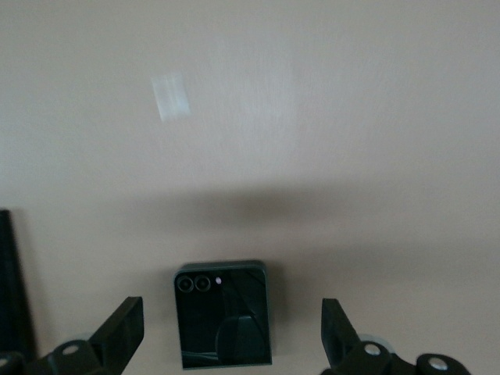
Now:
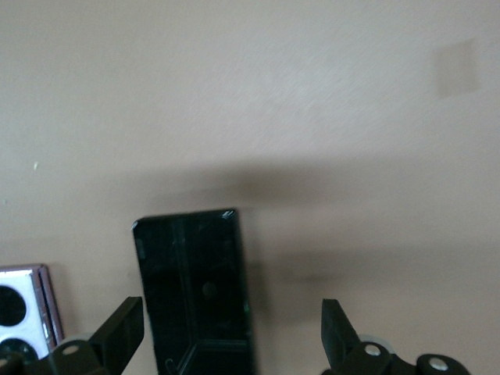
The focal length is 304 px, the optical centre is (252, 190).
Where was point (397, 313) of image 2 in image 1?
[148, 296]
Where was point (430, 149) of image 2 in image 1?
[157, 159]
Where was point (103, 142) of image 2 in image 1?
out of view
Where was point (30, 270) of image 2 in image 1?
out of view
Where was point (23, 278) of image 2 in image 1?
out of view
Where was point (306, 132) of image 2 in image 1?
[60, 146]
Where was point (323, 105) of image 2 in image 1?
[71, 125]
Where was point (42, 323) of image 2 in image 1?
out of view
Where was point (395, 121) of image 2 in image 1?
[128, 137]
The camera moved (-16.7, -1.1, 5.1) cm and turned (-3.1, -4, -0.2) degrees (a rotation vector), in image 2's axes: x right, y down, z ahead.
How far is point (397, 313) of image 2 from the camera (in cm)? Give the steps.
Same point in image 1: (148, 296)
Lens distortion: small
Without the rotation = (148, 296) rotated by (3.1, 4, 0.2) degrees = (172, 276)
Shift in x = 172 - 397 = -225 px
Pixels from centre = 172 - 252 = -80 px
Depth = (focal length * move right - pixels from centre * move ahead) / shift = (304 * (-16.7) - (-80) * 5.1) / (-225) = (-5076.8 - (-408)) / (-225) = -4668.8 / (-225) = 20.8 cm
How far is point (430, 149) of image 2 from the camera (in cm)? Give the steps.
Same point in image 1: (157, 159)
Lens distortion: small
Without the rotation = (157, 159) rotated by (3.1, 4, 0.2) degrees = (179, 143)
Shift in x = 179 - 430 = -251 px
Pixels from centre = 179 - 252 = -73 px
Depth = (focal length * move right - pixels from centre * move ahead) / shift = (304 * (-16.7) - (-73) * 5.1) / (-251) = (-5076.8 - (-372.3)) / (-251) = -4704.5 / (-251) = 18.7 cm
